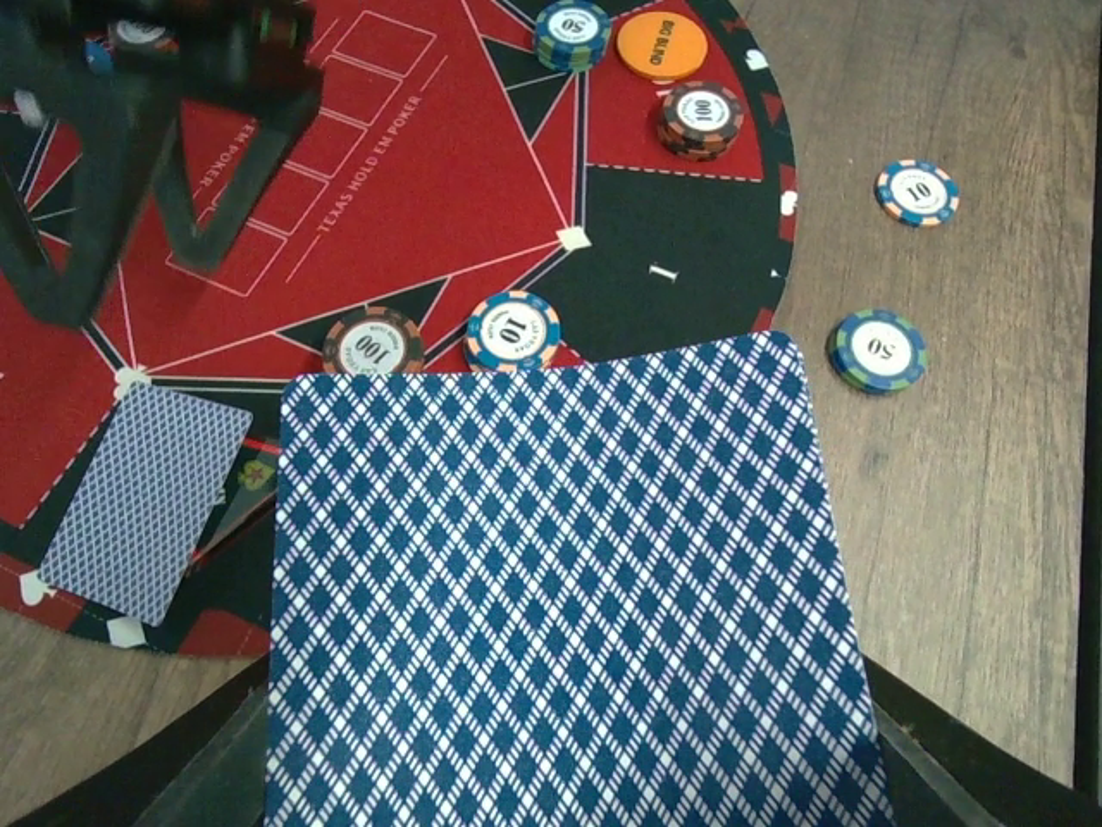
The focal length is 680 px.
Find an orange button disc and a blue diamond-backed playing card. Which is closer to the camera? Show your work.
Orange button disc: pixel (665, 47), depth: about 36.2 cm
Blue diamond-backed playing card: pixel (560, 588), depth: about 7.0 cm
Comparison: 7.0 < 36.2
Answer: blue diamond-backed playing card
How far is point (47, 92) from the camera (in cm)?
14.9
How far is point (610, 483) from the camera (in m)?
0.074
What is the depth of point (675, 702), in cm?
6.4
